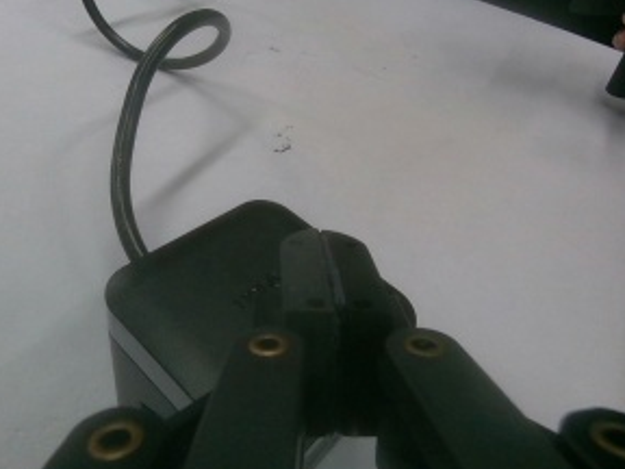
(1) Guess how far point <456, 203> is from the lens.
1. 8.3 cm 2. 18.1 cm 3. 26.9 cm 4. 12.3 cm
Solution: 3.
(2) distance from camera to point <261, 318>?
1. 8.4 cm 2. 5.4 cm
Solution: 1.
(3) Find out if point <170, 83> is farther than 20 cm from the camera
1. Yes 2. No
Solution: 1.
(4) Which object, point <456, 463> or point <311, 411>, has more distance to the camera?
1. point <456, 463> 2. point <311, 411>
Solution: 2.
